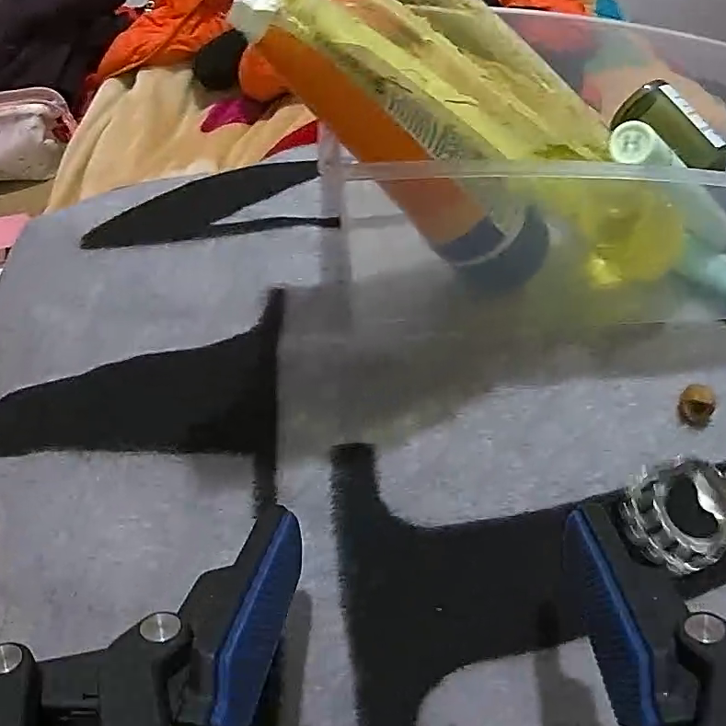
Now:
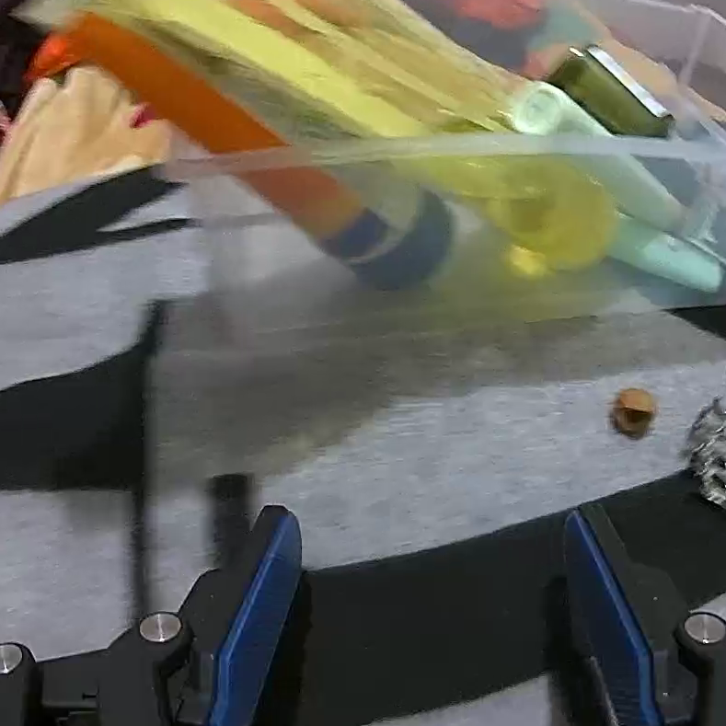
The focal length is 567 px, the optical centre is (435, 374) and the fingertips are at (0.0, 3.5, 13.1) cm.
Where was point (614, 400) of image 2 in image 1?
[681, 394]
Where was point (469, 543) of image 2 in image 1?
[558, 509]
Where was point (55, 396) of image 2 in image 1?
[177, 368]
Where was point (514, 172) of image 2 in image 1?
[603, 194]
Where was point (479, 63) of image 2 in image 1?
[571, 94]
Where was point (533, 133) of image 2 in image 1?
[625, 163]
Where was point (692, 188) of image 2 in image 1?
out of view
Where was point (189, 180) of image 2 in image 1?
[326, 183]
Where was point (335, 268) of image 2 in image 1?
[441, 268]
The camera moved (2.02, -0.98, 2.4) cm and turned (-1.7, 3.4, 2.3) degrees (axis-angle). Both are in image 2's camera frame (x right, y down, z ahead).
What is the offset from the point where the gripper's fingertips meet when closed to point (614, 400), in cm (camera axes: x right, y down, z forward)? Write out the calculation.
Match in image 1: (681, 394)
Lens distortion: large, but it has little effect on this depth
Without the rotation = (681, 394) rotated by (1.7, -3.4, -2.3) degrees = (642, 368)
Disparity in y = 368 - 400 = -32 px
Pixels from centre = 368 - 374 = -6 px
Depth = (focal length * move down - pixels from centre * move ahead) / disparity = (567 * (-0.98) - (-6) * 2.4) / (-32) = (-555.66 - (-14.4)) / (-32) = -541.26 / (-32) = 16.9 cm
Right of the camera ~ 5.6 cm
Down from the camera ~ 0.8 cm
From the fingertips = (right, down, depth) - fingertips = (5.6, 0.8, 16.9) - (0.0, 3.5, 13.1) = (5.6, -2.7, 3.8) cm
Would the fingertips close on that exact spot? no
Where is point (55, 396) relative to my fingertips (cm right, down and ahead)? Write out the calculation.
Match in image 1: (177, 368)
Lens distortion: too large to triangulate
Estimated depth ~ 14.5 cm
Right of the camera ~ -11.6 cm
Down from the camera ~ 0.7 cm
From the fingertips = (right, down, depth) - fingertips = (-11.6, 0.7, 14.5) - (0.0, 3.5, 13.1) = (-11.6, -2.8, 1.4) cm
Would the fingertips close on that exact spot? no
